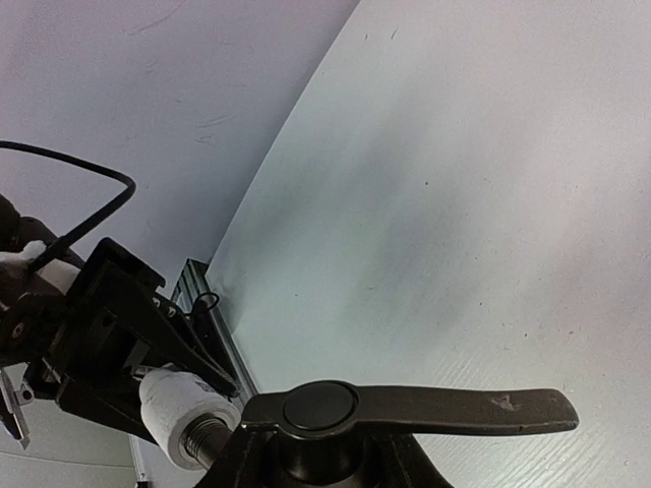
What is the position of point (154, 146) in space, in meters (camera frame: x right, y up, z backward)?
(-0.272, 0.162, -0.524)

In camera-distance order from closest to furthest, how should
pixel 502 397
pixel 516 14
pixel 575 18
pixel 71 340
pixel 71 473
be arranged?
1. pixel 502 397
2. pixel 71 340
3. pixel 575 18
4. pixel 516 14
5. pixel 71 473

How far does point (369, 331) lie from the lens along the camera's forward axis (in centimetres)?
33.4

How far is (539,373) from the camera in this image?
0.672ft

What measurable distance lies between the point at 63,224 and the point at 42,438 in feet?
4.520

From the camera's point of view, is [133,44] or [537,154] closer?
[537,154]

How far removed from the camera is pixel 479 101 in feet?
1.001

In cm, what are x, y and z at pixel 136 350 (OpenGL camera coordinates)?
(-10.3, -6.0, -17.5)

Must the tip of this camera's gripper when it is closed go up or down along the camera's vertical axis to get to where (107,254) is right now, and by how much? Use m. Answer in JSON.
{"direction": "up", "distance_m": 0.046}

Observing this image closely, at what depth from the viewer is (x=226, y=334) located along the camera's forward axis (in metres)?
0.534

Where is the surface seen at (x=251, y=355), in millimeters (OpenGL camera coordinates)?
(-93, -156, -472)

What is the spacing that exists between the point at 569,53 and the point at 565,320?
0.243m

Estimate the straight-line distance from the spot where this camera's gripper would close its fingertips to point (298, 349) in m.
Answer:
0.319

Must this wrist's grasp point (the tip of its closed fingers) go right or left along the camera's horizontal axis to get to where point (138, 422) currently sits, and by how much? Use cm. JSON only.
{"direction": "left", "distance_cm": 9.3}

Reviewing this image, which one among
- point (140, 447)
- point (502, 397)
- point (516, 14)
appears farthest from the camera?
point (140, 447)

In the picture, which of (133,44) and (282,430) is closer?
(282,430)

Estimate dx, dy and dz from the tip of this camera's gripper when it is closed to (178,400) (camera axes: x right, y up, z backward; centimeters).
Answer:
(-6.2, -1.5, -3.8)

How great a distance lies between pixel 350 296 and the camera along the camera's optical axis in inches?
14.45

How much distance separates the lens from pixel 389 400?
6.8 cm

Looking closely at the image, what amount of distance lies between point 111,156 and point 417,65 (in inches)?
18.98

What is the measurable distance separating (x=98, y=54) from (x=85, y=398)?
509mm

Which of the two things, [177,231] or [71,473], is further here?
[71,473]

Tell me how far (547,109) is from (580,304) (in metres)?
0.170

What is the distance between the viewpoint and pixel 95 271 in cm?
16.3

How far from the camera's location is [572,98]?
230 mm

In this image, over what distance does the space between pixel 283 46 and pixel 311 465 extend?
0.618 meters

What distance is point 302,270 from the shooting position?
43.9 cm
